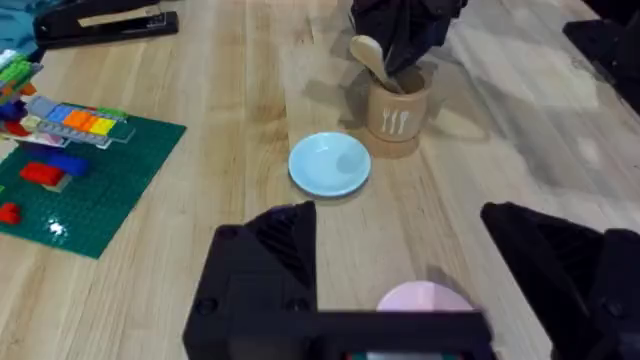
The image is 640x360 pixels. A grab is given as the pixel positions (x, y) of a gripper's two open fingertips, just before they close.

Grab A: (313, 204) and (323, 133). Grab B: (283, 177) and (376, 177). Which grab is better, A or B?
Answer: B

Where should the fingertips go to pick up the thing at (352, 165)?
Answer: [[283, 167], [375, 167]]

